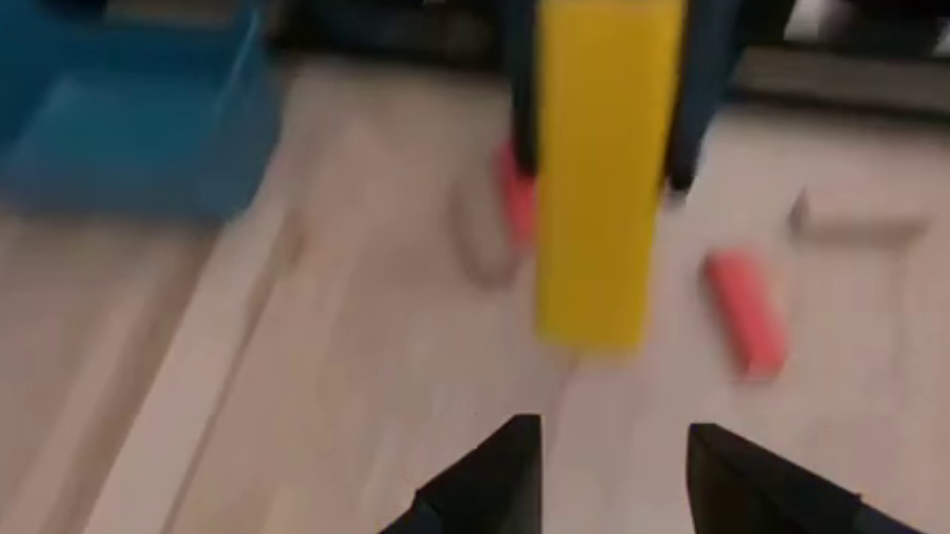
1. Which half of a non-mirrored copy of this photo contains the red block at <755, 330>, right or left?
Right
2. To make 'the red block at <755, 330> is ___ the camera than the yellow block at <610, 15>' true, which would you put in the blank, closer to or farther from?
Farther from
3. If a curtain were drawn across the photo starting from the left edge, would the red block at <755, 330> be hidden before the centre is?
No
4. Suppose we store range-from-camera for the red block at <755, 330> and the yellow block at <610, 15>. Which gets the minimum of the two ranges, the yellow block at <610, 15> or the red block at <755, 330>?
The yellow block
